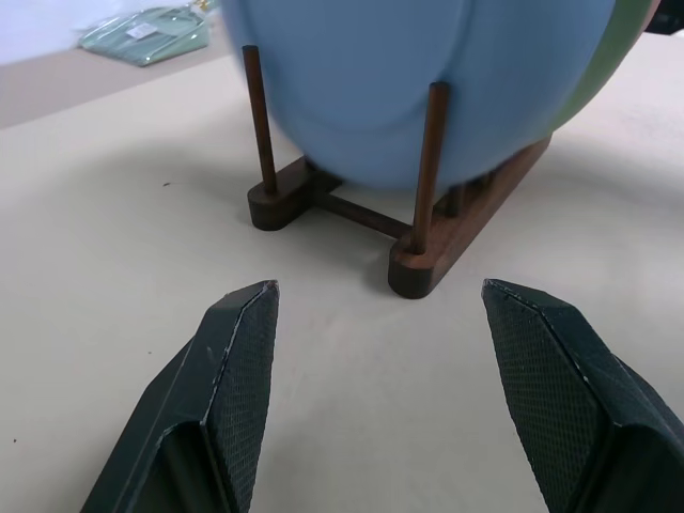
The z-distance from the camera to the point at (x=632, y=390) is 6.2 cm.
Measured from the camera, the farther of the point at (x=113, y=53) and the point at (x=343, y=201) is the point at (x=113, y=53).
The range from the camera to the point at (x=460, y=248) is 21.9 cm.
In terms of distance to the camera, between the point at (x=316, y=355) and the point at (x=158, y=382) the larger belongs to the point at (x=316, y=355).
Relative to the camera, the point at (x=374, y=211) sits at a depth of 25.5 cm.
